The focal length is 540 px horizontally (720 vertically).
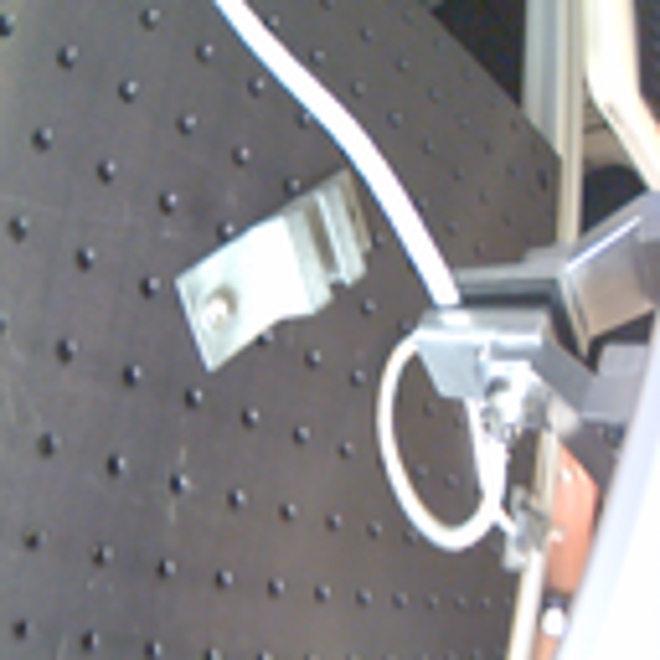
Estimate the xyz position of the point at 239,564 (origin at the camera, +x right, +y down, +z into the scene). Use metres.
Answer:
(-0.034, 0.070, 0.204)

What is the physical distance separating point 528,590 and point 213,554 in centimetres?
22.8

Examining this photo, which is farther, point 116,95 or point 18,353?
point 116,95

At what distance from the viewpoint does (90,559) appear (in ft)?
0.557

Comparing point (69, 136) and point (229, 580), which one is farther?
point (229, 580)

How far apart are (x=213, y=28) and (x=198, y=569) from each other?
16.0 cm

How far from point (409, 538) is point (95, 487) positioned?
156mm

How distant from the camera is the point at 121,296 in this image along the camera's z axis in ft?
0.591

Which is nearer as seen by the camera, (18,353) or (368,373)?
(18,353)

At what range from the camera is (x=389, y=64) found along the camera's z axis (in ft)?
0.853

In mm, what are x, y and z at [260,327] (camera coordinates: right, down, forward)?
(-25, 0, 209)

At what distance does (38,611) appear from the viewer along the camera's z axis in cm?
15.8

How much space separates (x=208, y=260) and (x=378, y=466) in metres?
0.108

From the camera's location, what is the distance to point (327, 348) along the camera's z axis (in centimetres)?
23.2

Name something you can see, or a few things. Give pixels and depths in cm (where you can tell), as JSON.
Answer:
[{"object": "cable", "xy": [322, 116]}, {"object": "narrow grey bracket", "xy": [270, 270], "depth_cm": 20.7}]

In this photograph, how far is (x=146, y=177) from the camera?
18.6 centimetres

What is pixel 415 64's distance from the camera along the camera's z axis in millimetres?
271

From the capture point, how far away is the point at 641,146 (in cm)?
52.2
